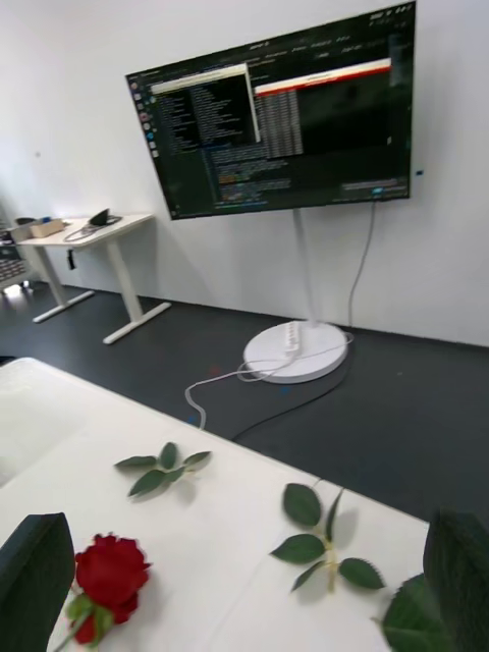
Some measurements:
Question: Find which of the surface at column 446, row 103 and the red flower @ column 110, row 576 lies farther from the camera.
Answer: The surface at column 446, row 103.

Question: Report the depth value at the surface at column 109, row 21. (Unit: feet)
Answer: About 6.9 feet.

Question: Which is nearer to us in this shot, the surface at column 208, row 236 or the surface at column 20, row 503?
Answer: The surface at column 20, row 503.

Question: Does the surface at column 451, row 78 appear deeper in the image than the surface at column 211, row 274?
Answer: No.

